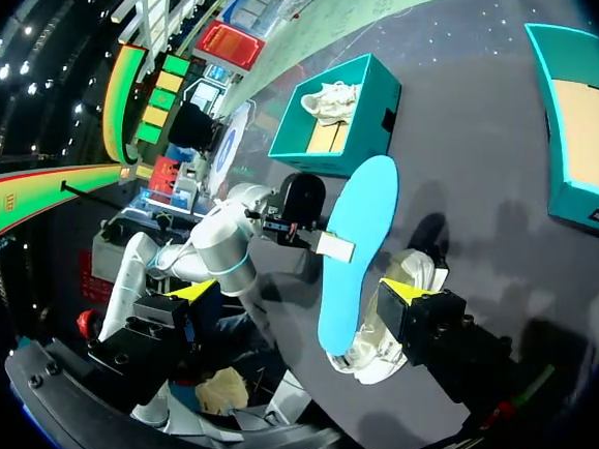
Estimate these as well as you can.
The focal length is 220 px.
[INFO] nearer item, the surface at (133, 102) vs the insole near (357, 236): The insole near (357, 236)
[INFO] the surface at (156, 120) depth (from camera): 5.9 meters
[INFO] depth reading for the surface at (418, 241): 0.4 meters
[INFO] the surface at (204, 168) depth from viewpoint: 6.5 meters
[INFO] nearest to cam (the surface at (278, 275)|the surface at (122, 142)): The surface at (278, 275)
